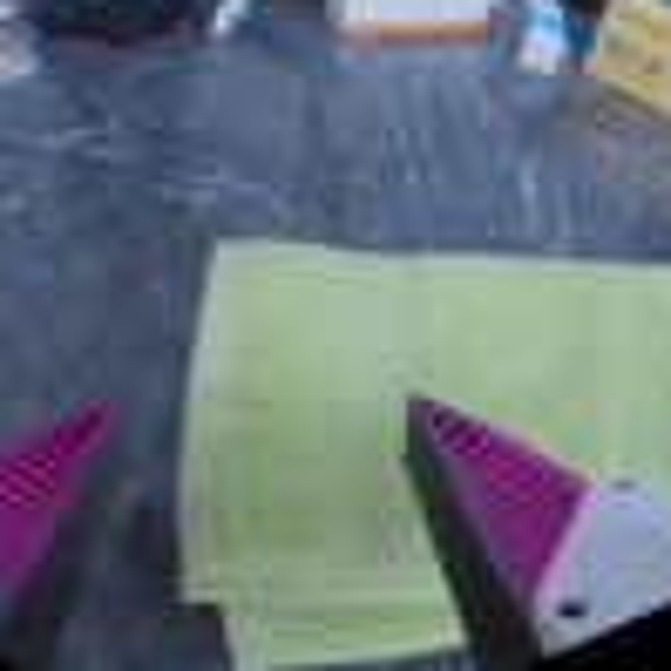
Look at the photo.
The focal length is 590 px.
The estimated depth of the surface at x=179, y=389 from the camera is 27.6cm.
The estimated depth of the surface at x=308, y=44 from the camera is 47.8cm.
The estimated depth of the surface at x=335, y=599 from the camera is 22.2cm.
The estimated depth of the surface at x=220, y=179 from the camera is 36.1cm.
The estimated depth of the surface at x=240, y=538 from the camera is 22.5cm.
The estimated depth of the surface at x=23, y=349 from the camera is 26.9cm.
